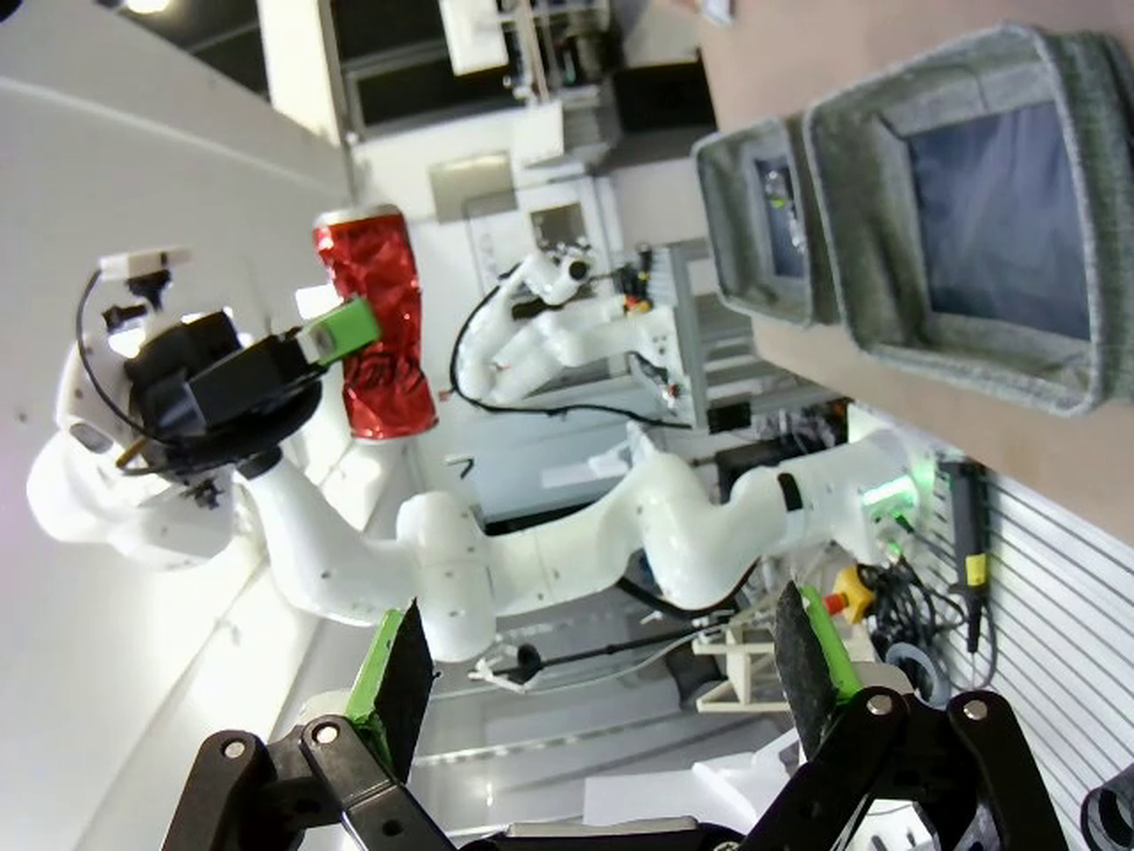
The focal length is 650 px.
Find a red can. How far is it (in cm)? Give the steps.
Pixel: (364, 249)
Edge pixels: (357, 209), (399, 436)
Size in the image = sqrt((399 - 357)^2 + (436 - 209)^2) = 231 px
Actual size: about 12.3 cm
Distance = focal length * actual size / size in the image = 650 * 12.3 / 231 = 34.6 cm
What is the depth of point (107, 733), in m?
1.385
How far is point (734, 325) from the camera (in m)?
2.371
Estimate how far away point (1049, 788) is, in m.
0.544
